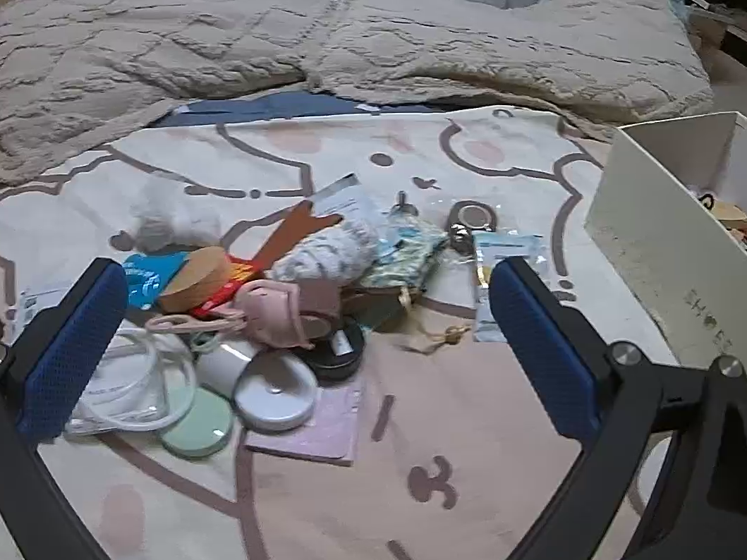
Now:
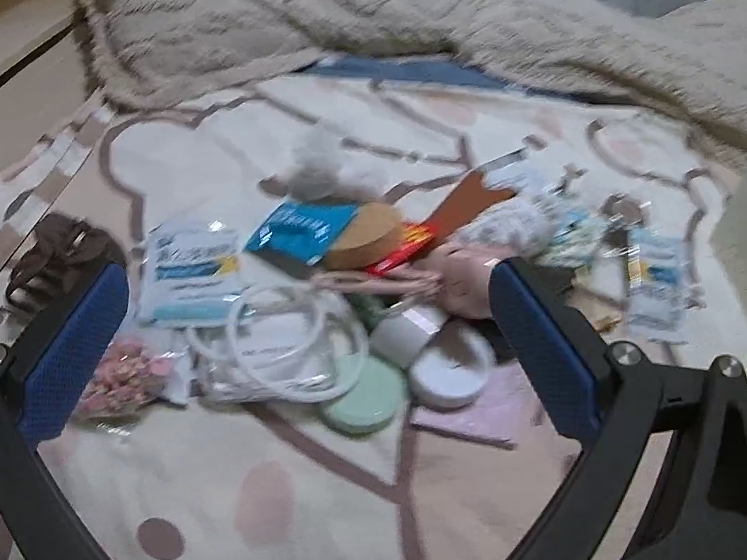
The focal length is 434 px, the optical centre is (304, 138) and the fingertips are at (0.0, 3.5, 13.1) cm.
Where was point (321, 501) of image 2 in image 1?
[171, 517]
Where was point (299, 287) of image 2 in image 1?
[137, 331]
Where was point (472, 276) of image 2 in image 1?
[265, 312]
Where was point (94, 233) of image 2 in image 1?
out of view
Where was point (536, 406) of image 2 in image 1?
[373, 423]
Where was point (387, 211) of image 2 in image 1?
[215, 254]
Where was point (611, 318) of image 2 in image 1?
[458, 328]
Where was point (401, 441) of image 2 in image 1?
[237, 461]
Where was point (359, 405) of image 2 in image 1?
[192, 431]
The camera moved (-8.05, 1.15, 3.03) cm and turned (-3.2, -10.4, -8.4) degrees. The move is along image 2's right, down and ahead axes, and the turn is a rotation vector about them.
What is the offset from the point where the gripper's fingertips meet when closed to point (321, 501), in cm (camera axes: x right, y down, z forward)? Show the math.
In image 1: (171, 517)
Lens distortion: too large to triangulate
Depth by eye ≈ 15.7 cm
Right of the camera ≈ 0.8 cm
Down from the camera ≈ 17.8 cm
Offset = (right, down, depth) − fingertips = (0.8, 17.8, 15.7) − (0.0, 3.5, 13.1) = (0.8, 14.3, 2.6) cm
Between the fingers? no
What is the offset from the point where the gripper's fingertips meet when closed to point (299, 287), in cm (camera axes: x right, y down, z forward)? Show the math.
In image 1: (137, 331)
Lens distortion: too large to triangulate
Depth by eye ≈ 26.3 cm
Right of the camera ≈ -0.3 cm
Down from the camera ≈ 9.4 cm
Offset = (right, down, depth) − fingertips = (-0.3, 9.4, 26.3) − (0.0, 3.5, 13.1) = (-0.3, 5.9, 13.2) cm
Between the fingers? no
